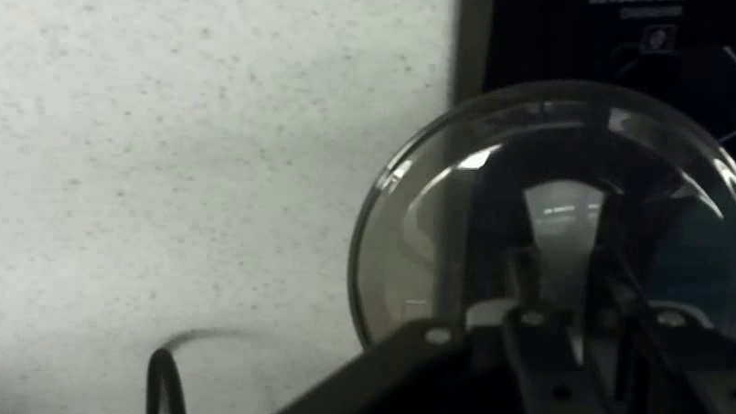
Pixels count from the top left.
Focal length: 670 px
Question: What is the depth separation between pixel (565, 386) and pixel (551, 184), the farther of the two (meters)? Leave out the unit.
Answer: 0.067

Question: Depth comparison between pixel (51, 127) and pixel (244, 231): which is farther?
Answer: pixel (244, 231)

Question: Which sits closer to the camera, pixel (187, 213) or pixel (637, 299), in this frame?
Answer: pixel (637, 299)

